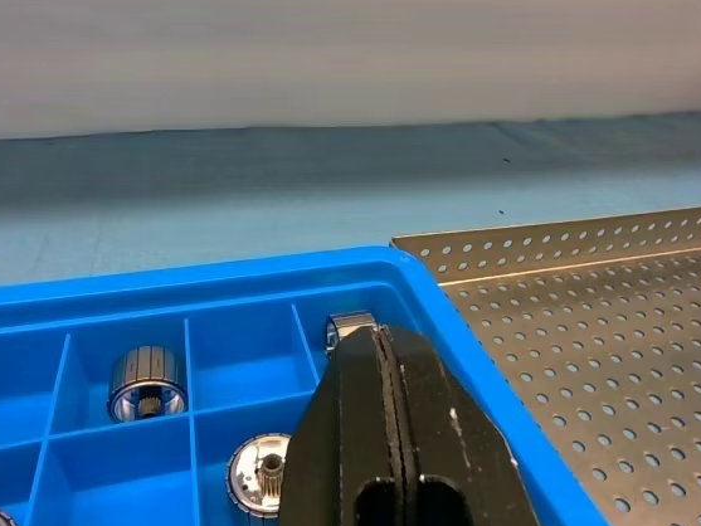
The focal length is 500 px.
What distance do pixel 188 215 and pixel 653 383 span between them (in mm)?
312

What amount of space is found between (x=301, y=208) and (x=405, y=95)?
0.201 m

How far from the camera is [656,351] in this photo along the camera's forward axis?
0.290 metres

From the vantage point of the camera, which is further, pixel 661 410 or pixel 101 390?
pixel 661 410

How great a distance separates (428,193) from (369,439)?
35.4 cm

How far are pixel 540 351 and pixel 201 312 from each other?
18.2cm

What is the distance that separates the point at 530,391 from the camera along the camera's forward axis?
0.252 metres

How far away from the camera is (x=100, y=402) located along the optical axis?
0.213 metres

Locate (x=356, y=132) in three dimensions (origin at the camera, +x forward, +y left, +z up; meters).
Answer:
(0.487, -0.006, 0.127)

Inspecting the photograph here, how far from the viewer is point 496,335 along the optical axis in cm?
28.2

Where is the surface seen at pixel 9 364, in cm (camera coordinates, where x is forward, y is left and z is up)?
(20.2, 14.4, -4.3)

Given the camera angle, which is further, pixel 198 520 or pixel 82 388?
pixel 82 388

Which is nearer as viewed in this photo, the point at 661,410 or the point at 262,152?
the point at 661,410

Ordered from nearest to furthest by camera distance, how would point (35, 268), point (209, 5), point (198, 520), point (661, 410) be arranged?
point (198, 520) → point (661, 410) → point (35, 268) → point (209, 5)

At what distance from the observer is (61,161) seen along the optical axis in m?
0.413

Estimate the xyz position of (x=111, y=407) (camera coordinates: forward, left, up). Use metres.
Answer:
(0.194, 0.096, -0.058)

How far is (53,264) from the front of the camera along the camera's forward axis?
0.307 meters

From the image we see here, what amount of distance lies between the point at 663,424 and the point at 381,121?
368 millimetres

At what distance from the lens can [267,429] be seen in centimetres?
19.3

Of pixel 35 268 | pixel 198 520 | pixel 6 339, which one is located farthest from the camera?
pixel 35 268

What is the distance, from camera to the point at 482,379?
0.186m

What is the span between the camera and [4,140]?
0.436 m

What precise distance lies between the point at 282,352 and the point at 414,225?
16.3 centimetres
